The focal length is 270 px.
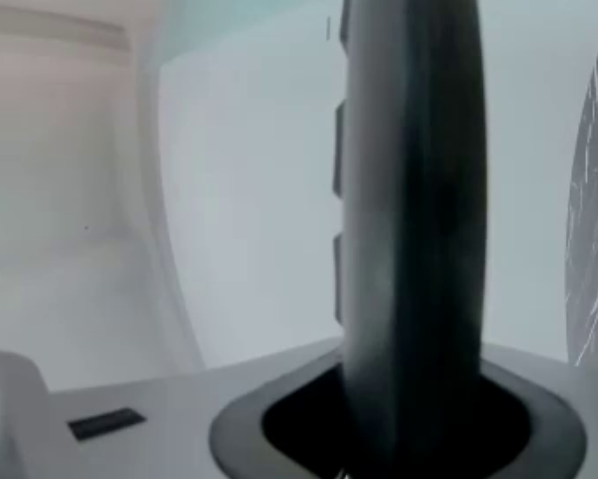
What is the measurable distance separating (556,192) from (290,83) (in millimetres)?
893

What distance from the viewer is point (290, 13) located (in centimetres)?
77.3

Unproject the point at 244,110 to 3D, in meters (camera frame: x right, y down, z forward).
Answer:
(-0.233, -0.489, 1.001)

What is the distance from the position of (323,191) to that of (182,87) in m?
0.945

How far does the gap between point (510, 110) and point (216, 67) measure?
113.7 cm

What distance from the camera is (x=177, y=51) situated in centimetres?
119.3

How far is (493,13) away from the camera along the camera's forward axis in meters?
0.403

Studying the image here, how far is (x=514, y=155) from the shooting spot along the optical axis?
490mm

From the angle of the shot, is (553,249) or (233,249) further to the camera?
(233,249)

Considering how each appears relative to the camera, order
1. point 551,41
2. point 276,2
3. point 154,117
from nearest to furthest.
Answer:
1. point 551,41
2. point 276,2
3. point 154,117

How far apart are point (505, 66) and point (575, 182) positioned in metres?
0.347

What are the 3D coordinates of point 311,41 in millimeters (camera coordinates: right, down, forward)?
(0, -644, 757)

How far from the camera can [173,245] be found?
160.3 centimetres

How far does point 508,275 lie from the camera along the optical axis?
1.892 ft

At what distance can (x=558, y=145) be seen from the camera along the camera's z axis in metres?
0.409

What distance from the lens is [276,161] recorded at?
3.164 ft

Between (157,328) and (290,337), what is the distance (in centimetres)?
165.0

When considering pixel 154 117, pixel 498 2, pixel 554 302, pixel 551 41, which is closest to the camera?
pixel 551 41

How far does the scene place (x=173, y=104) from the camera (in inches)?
50.83

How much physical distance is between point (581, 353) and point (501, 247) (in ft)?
1.100

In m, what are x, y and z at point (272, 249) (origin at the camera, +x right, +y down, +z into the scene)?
(-0.104, 0.038, 1.087)

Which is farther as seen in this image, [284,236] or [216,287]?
[216,287]

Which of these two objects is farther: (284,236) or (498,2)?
(284,236)
